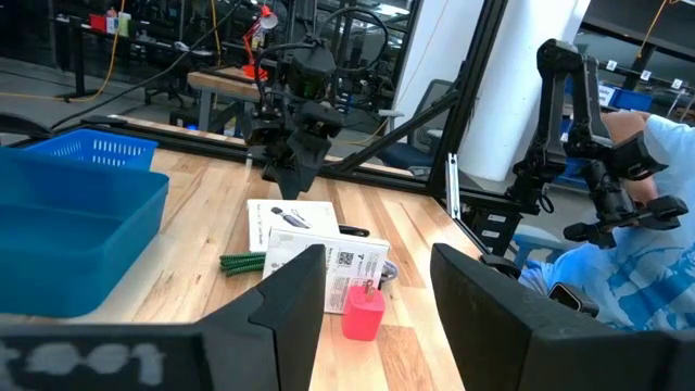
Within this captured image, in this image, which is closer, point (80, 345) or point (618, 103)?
point (80, 345)

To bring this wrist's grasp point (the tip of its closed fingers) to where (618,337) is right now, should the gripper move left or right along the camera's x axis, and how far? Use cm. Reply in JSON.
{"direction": "right", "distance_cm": 2.3}

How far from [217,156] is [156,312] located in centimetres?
46.8

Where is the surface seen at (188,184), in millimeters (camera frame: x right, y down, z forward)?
(-266, -25, 579)

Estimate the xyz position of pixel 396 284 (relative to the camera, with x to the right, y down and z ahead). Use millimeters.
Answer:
(60, 108, 447)

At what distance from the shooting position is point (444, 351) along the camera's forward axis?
0.352 metres

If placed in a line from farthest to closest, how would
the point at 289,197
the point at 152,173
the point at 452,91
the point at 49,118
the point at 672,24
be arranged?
the point at 672,24, the point at 49,118, the point at 452,91, the point at 289,197, the point at 152,173

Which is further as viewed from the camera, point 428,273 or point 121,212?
point 428,273

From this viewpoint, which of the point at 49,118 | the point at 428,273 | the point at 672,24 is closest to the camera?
the point at 428,273

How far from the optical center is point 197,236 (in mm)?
443

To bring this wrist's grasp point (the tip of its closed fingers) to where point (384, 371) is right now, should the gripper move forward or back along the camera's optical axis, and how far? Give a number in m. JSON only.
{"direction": "forward", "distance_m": 0.202}

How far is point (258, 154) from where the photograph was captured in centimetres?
73.5

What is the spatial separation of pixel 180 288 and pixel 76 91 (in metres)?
4.741

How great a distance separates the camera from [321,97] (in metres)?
0.517

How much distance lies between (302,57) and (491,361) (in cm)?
48.9

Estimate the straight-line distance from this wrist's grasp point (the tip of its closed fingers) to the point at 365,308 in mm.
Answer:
225

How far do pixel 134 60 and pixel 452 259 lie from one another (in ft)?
16.982

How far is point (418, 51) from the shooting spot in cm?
444.7

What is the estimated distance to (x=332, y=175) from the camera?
0.778m

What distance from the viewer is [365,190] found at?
2.478 feet

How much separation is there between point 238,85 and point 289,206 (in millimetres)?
1657

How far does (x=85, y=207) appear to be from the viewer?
1.376 feet

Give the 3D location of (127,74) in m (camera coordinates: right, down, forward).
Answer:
(-2.740, -1.537, 4.295)

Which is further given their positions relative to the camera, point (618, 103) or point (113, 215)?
point (618, 103)

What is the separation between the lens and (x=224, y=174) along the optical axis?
657mm

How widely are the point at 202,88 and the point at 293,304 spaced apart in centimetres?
210.2

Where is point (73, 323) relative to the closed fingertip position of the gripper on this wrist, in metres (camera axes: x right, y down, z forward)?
(-0.236, 0.082, 0.174)
